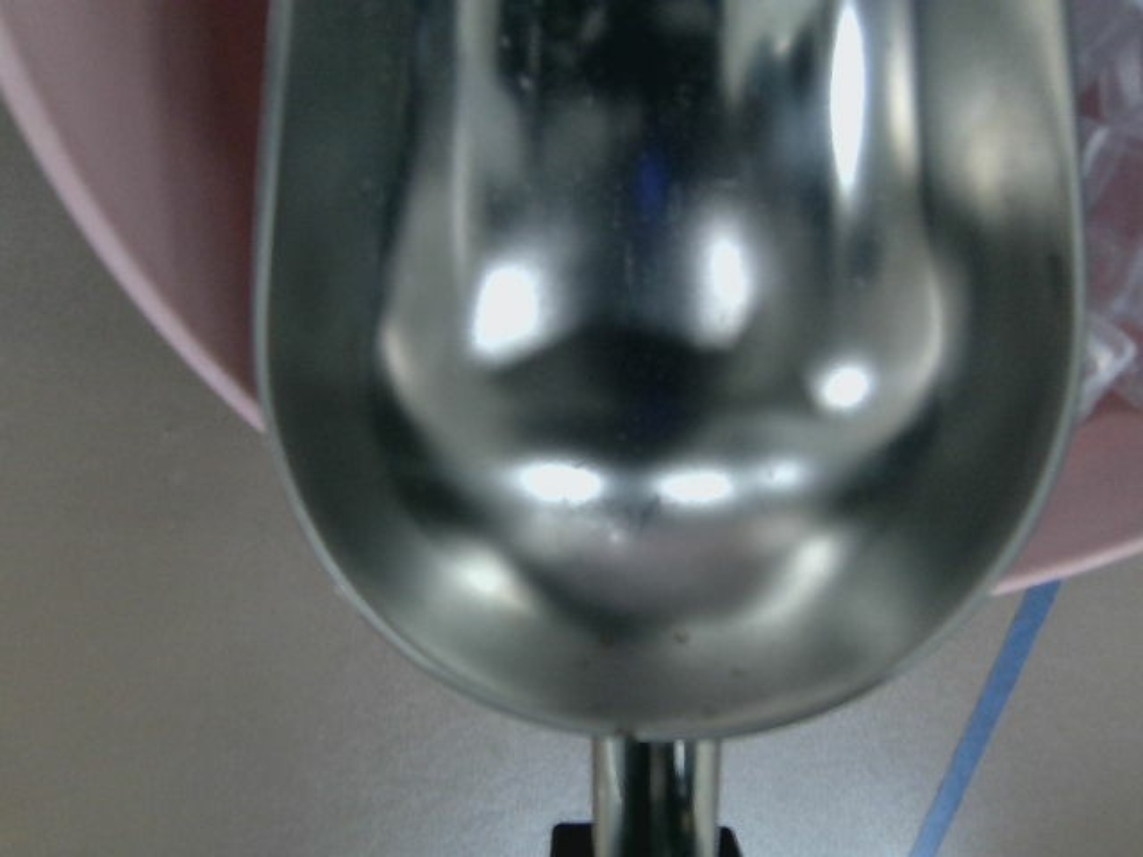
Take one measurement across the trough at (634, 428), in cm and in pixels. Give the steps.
Actual size ≈ 10.0 cm
Opposite edges: (275, 428), (1068, 428)
Size in pixels = 1068 − 275 = 793 px
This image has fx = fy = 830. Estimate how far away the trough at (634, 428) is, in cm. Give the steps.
Depth = focal length × actual size / size in pixels = 830 × 10.0 / 793 = 10.5 cm
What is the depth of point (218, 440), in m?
0.214
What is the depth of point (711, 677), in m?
0.101
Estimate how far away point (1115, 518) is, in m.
0.134
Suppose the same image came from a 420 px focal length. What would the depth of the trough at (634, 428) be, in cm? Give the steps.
Depth = focal length × actual size / size in pixels = 420 × 10.0 / 793 = 5.3 cm
